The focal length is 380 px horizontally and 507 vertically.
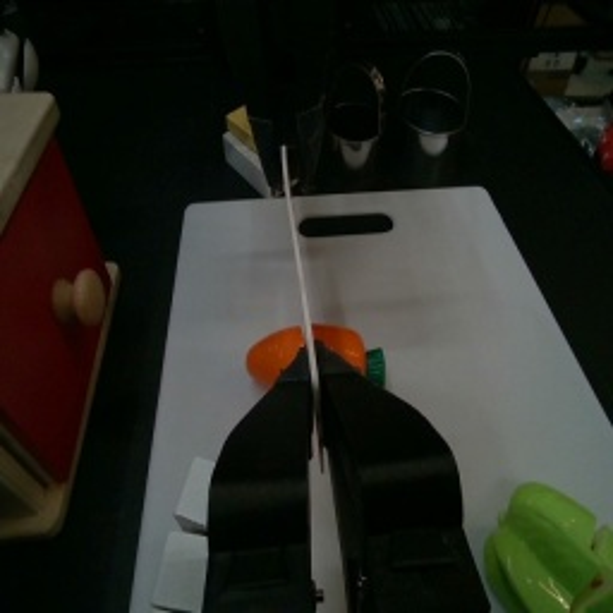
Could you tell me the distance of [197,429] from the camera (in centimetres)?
20.2

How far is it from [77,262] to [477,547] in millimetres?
232

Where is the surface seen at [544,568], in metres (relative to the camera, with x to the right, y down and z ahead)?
(0.092, 0.075, 0.143)

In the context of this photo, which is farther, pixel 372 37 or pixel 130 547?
pixel 372 37

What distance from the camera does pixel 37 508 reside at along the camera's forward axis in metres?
0.17

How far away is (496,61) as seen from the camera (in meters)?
0.43

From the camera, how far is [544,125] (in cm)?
36.4

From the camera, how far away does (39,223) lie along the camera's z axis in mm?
172

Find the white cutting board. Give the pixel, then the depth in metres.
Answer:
(477, 312), 0.246 metres

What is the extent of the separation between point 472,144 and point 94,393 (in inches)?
13.37

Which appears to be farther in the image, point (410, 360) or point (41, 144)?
point (410, 360)

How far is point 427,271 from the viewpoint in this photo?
0.26 meters

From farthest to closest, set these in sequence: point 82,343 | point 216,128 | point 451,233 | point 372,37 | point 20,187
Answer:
point 372,37 → point 216,128 → point 451,233 → point 82,343 → point 20,187

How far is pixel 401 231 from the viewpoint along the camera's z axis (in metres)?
0.28

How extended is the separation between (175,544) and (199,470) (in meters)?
0.03

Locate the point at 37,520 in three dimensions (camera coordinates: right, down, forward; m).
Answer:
(-0.126, 0.074, 0.173)

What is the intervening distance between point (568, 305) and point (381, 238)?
13.1 cm

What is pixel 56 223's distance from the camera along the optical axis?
0.18 m
